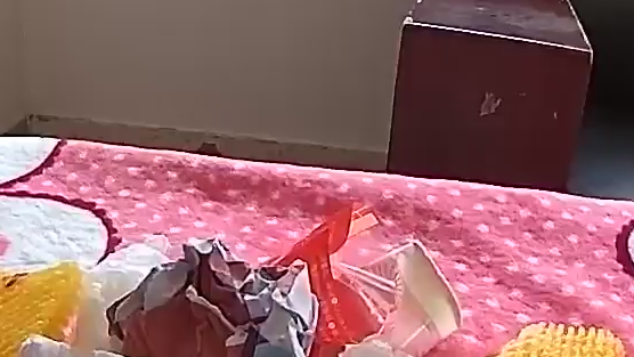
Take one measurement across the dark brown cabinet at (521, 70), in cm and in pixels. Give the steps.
Actual size ≈ 18.0 cm
Opposite edges: (399, 55), (590, 79)
Size in pixels = √((590 - 399)² + (79 - 55)²) = 193 px
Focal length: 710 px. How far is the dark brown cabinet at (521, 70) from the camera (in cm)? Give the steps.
Depth = focal length · actual size / size in pixels = 710 · 18.0 / 193 = 66.2 cm
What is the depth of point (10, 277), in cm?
29.9
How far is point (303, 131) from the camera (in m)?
1.526
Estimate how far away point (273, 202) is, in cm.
43.5
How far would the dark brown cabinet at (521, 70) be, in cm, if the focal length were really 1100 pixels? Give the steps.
Depth = focal length · actual size / size in pixels = 1100 · 18.0 / 193 = 102.6 cm
